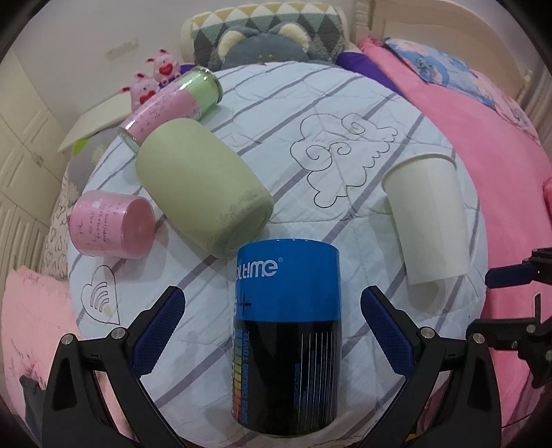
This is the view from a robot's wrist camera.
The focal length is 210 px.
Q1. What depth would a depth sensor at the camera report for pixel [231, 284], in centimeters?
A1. 16.2 cm.

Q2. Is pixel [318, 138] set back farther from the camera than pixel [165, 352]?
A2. Yes.

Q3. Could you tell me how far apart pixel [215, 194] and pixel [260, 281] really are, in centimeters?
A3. 6.0 cm.

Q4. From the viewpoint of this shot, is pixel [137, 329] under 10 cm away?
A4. Yes.

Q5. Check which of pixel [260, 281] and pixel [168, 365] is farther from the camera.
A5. Pixel [168, 365].

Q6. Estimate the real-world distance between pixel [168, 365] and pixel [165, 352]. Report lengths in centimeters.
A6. 1.2 cm.

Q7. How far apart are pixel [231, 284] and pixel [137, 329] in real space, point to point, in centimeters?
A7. 9.8 cm.

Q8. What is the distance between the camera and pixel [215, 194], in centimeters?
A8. 12.8 cm.

